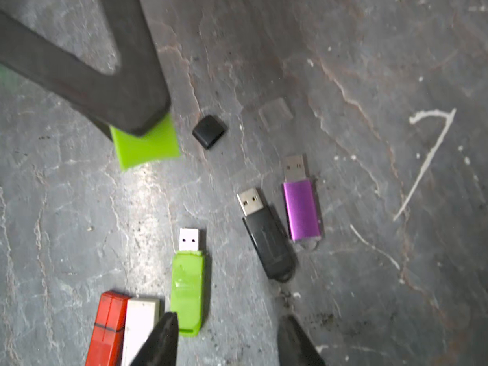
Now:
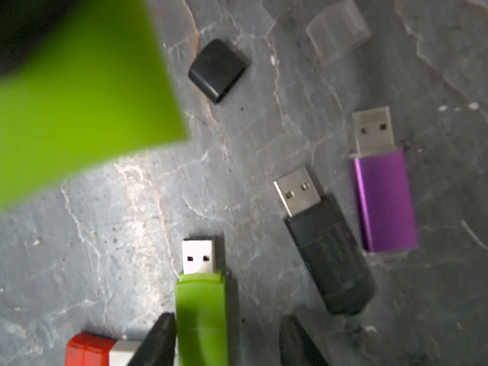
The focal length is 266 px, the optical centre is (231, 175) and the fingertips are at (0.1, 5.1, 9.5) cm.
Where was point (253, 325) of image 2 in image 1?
[222, 289]
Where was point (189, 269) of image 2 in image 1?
[182, 247]
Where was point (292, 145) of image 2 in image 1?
[250, 175]
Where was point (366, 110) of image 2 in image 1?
[290, 156]
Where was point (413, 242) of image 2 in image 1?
[317, 233]
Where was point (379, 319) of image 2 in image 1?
[302, 288]
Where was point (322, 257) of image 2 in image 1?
[263, 241]
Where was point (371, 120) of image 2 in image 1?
[292, 161]
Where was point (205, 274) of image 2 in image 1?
[192, 250]
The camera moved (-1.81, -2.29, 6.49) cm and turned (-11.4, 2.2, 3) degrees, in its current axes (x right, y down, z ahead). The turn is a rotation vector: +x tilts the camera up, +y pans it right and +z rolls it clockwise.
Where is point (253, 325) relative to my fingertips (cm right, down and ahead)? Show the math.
Match in image 1: (222, 289)
Lens distortion: small
Without the rotation = (222, 289) rotated by (11.4, -2.2, -3) degrees = (217, 231)
Parallax in y = 231 - 325 = -94 px
Pixels from centre = 231 - 175 = 56 px
Depth = (focal length * move down - pixels from centre * move ahead) / parallax = (266 * (-2.29) - 56 * 6.49) / (-94) = (-609.14 - 363.44) / (-94) = -972.58 / (-94) = 10.3 cm
Right of the camera ~ 0.9 cm
Down from the camera ~ 5.5 cm
Offset = (right, down, depth) - fingertips = (0.9, 5.5, 10.3) - (0.1, 5.1, 9.5) = (0.8, 0.4, 0.8) cm
Is that point where the fingertips would close? maybe
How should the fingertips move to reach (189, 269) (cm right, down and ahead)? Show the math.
Match in image 1: (182, 247)
Lens distortion: small
Without the rotation = (182, 247) rotated by (11.4, -2.2, -3) degrees = (176, 195)
Parallax in y = 195 - 269 = -74 px
Pixels from centre = 195 - 175 = 20 px
Depth = (focal length * move down - pixels from centre * move ahead) / parallax = (266 * (-2.29) - 20 * 6.49) / (-74) = (-609.14 - 129.8) / (-74) = -738.94 / (-74) = 10.0 cm
Right of the camera ~ -1.6 cm
Down from the camera ~ 3.3 cm
Offset = (right, down, depth) - fingertips = (-1.6, 3.3, 10.0) - (0.1, 5.1, 9.5) = (-1.7, -1.8, 0.5) cm
Is that point where the fingertips would close? maybe
